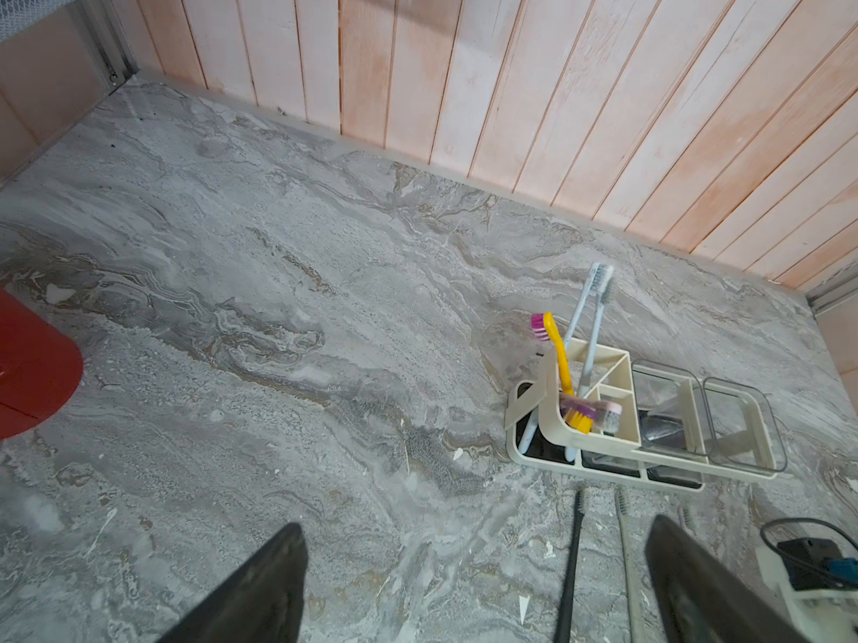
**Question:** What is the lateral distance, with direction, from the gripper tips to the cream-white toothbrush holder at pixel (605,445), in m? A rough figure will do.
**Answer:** right by 0.10

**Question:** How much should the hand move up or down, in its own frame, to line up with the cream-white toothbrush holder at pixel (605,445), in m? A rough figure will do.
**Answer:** down by 0.12

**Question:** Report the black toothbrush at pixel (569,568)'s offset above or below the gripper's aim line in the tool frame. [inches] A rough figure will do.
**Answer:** down by 10

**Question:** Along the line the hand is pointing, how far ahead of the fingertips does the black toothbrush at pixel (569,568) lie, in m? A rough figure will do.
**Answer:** 0.14

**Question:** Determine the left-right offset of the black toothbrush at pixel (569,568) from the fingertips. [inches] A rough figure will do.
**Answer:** right by 3

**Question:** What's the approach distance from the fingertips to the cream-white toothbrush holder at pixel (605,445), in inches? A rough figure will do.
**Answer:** 6

